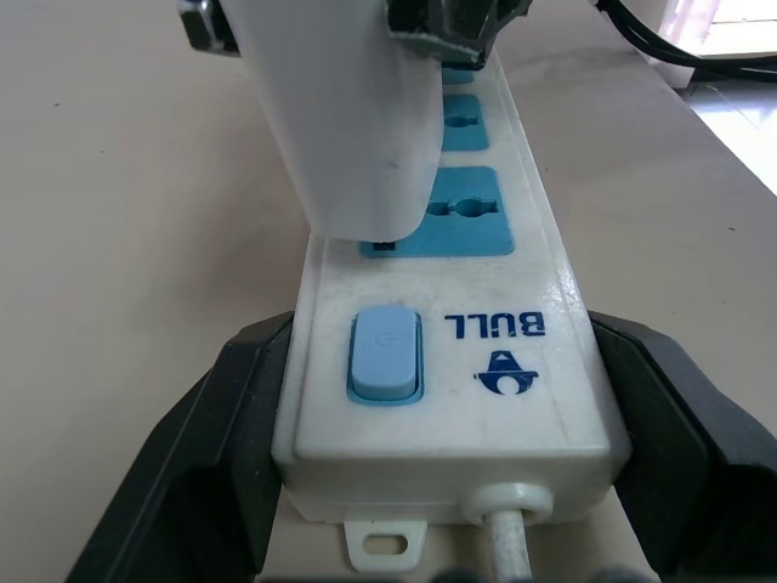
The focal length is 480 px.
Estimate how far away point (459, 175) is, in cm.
12.0
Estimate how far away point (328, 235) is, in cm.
9.2
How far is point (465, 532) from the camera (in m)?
0.095
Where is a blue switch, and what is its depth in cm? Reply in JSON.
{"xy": [385, 355], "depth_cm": 8.2}
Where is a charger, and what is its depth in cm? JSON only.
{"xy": [345, 120], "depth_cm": 6.9}
